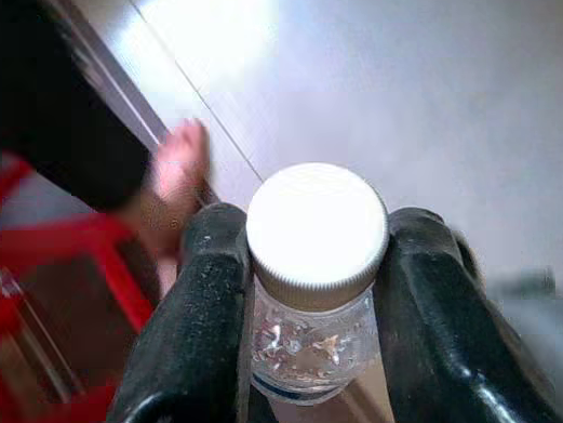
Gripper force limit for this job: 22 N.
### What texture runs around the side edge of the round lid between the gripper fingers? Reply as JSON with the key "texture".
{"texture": "fine vertical ridges"}

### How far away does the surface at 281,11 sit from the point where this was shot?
76.2 cm or so.

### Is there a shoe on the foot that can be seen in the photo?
No, the foot is bare.

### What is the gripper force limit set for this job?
22 N

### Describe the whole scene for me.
Two black gripper fingers are holding a clear container from either side, seen from above. Below is a pale, shiny floor with dark seam lines, and a person's foot and dark-clothed leg are at the left. A blurry red frame-like object sits in the lower left.

